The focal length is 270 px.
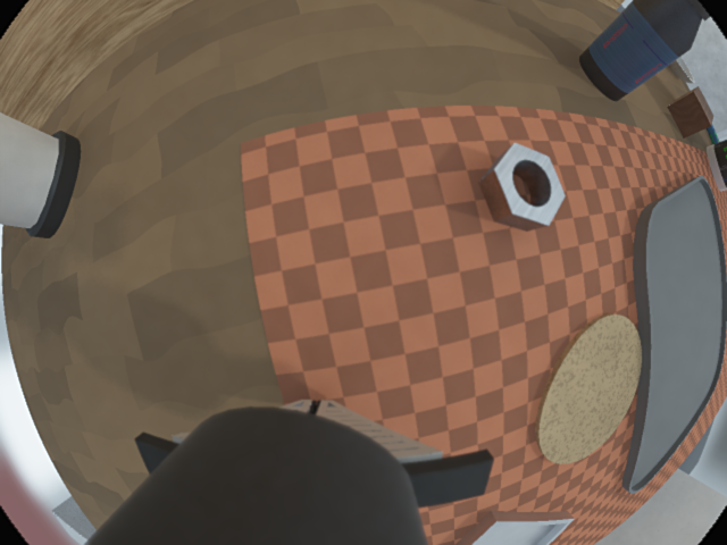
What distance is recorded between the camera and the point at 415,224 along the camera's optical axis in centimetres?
10.7

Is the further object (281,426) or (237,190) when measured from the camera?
(237,190)

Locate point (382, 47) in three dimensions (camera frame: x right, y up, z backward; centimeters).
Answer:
(1.0, 12.2, -10.9)

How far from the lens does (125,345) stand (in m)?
0.107

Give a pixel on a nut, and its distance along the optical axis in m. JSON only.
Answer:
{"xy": [535, 182], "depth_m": 0.100}

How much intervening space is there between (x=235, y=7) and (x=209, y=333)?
0.224m

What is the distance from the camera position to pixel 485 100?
0.357 feet

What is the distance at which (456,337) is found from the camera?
0.106m

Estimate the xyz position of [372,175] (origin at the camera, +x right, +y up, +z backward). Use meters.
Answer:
(0.004, 0.041, -0.107)

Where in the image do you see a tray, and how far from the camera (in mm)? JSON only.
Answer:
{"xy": [511, 533], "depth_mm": 100}

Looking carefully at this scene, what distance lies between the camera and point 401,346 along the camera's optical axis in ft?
0.348

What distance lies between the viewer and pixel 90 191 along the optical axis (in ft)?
0.357

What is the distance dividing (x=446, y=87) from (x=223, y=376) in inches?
7.00

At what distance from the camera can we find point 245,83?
109mm

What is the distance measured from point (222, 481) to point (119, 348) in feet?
0.493

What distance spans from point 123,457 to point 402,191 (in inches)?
10.11

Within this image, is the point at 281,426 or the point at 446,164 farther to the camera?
the point at 446,164

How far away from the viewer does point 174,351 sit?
0.107m

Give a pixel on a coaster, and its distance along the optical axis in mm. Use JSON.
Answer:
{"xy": [588, 390], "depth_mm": 101}

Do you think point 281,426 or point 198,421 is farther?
point 198,421
